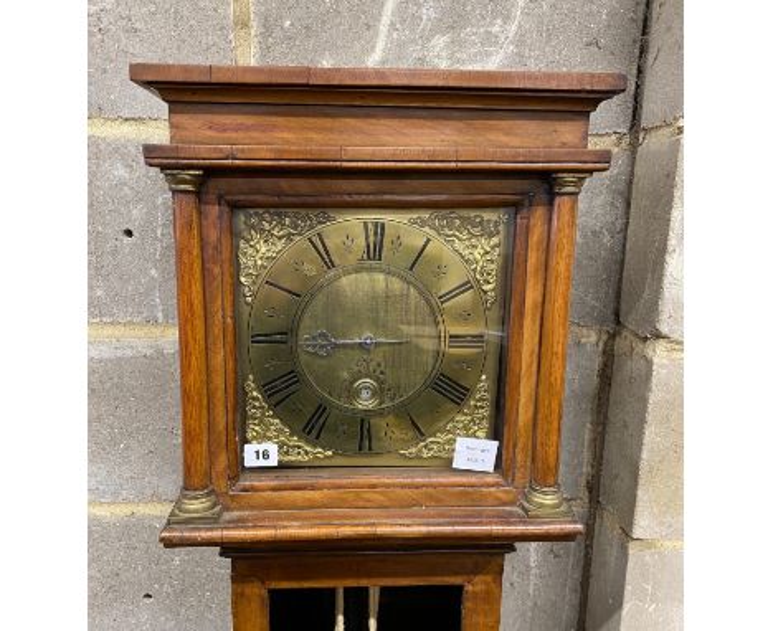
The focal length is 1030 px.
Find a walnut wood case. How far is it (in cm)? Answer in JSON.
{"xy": [374, 169], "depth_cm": 96.7}
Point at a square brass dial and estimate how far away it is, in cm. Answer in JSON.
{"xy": [369, 331], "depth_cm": 102.3}
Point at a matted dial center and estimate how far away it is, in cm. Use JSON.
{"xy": [367, 337], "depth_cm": 102.4}
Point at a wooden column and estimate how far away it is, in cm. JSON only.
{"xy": [190, 352], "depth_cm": 99.1}
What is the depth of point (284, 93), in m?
0.944
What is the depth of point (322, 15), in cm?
118.9
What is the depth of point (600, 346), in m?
1.286
